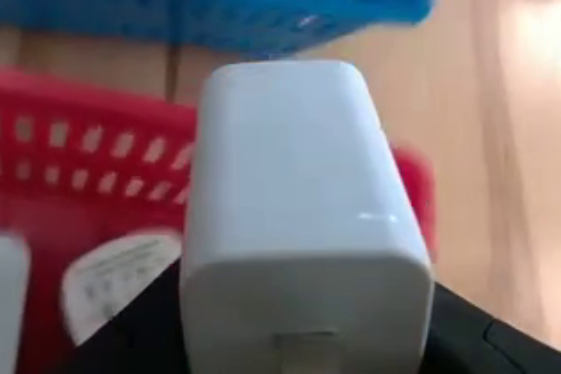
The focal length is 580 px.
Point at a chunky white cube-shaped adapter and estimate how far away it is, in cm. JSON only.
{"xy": [305, 264], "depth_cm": 6.2}
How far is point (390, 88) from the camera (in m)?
0.208
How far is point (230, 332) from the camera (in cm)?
6.8
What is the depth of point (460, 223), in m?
0.208
